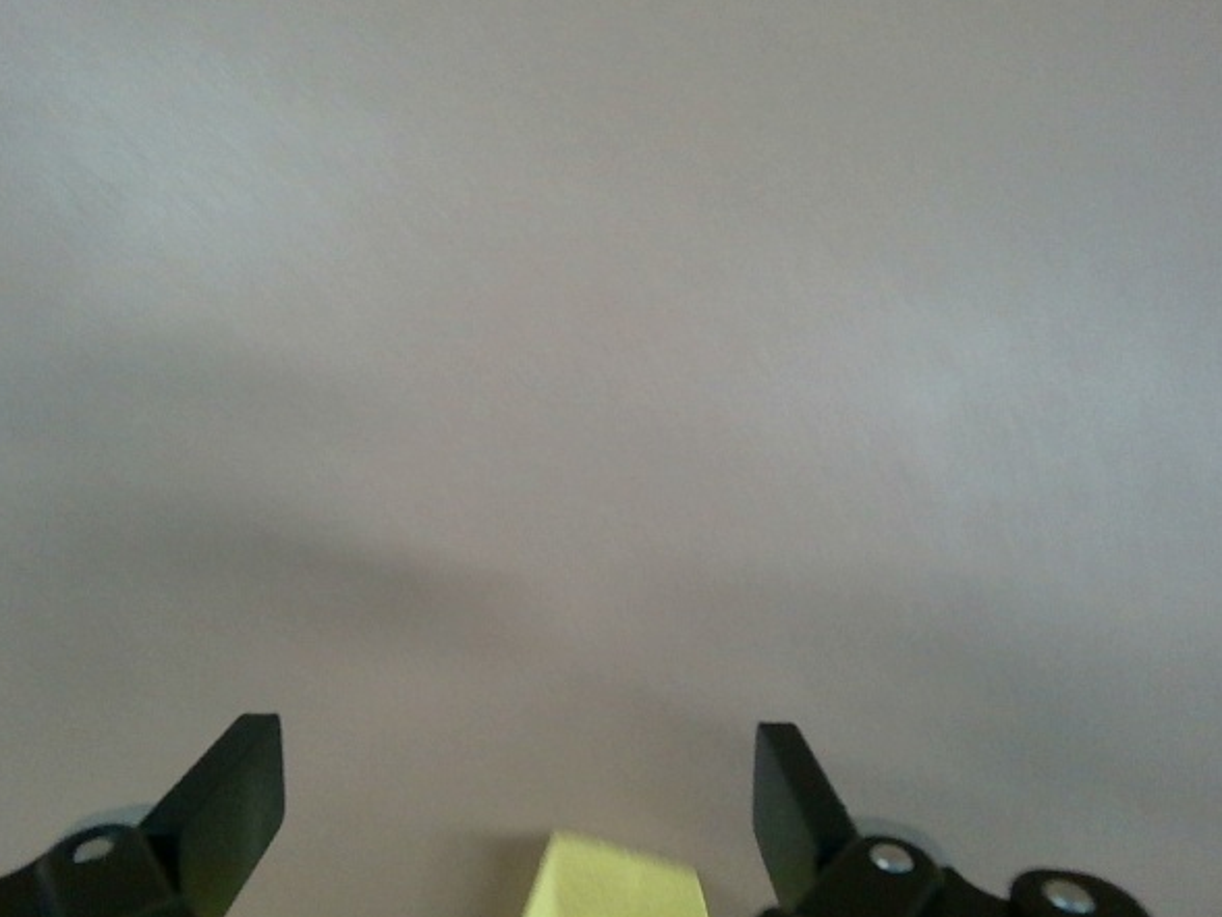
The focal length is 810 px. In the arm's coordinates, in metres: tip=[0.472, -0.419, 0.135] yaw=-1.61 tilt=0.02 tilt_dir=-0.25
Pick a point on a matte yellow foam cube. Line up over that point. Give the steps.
Matte yellow foam cube: pixel (602, 895)
Spot straight below the gripper: (542, 599)
Error right in the image ≈ 0.021 m
Error up in the image ≈ -0.102 m
Image right, in the arm's axes = (cos(yaw), sin(yaw)) = (cos(-1.61), sin(-1.61)) = (-0.039, -0.999)
Image up, in the arm's axes = (-sin(yaw), cos(yaw)) = (0.999, -0.039)
Move = error right · image right + error up · image up = 0.021 · (-0.039, -0.999) + (-0.102) · (0.999, -0.039) = (-0.103, -0.017) m
New position = tip + move = (0.472, -0.419) + (-0.103, -0.017) = (0.369, -0.436) m
Distance to move = √((-0.103)² + (-0.017)²) = 0.104 m
Lined up already (within 0.02 m)? 0.104 ≥ 0.02, so no
